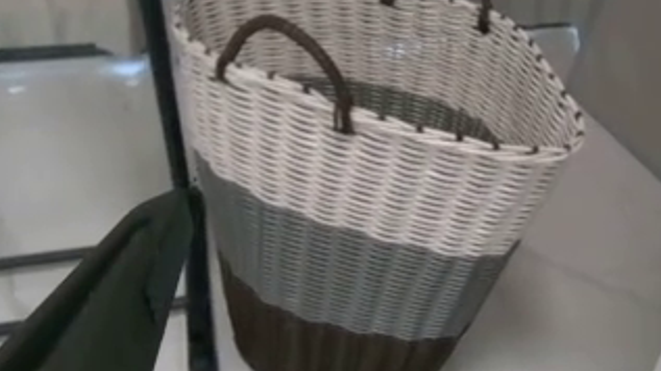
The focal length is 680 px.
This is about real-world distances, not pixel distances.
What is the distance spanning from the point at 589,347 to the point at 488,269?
1.182 feet

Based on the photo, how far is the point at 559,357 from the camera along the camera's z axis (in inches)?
37.32

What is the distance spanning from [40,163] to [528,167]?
3.402 ft

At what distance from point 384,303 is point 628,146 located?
902 mm

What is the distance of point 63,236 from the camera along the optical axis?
45.84 inches

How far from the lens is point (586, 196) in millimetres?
1256

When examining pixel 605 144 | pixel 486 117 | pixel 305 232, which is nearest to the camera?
pixel 305 232

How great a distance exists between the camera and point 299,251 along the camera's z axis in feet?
2.348

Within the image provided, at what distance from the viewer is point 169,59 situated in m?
0.852

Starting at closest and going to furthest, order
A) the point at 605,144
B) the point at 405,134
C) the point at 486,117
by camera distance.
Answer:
the point at 405,134 < the point at 486,117 < the point at 605,144

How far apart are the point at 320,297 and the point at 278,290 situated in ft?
0.177

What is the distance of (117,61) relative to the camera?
164.0 centimetres

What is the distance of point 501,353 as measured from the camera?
0.956 m

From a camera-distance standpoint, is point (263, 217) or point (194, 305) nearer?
point (263, 217)

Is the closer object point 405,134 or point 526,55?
point 405,134

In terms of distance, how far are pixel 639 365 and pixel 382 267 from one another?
491 millimetres

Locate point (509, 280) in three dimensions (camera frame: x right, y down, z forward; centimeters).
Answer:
(29.4, 15.5, 107.5)

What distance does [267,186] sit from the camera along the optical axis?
69.6 cm

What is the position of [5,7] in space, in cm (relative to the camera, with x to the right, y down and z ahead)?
(-71.5, -39.2, 157.9)

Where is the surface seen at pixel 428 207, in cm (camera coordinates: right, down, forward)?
(9.4, 2.1, 63.6)

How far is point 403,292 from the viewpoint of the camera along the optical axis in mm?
723

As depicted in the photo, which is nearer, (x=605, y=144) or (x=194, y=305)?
(x=194, y=305)

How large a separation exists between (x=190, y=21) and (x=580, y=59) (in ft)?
3.505
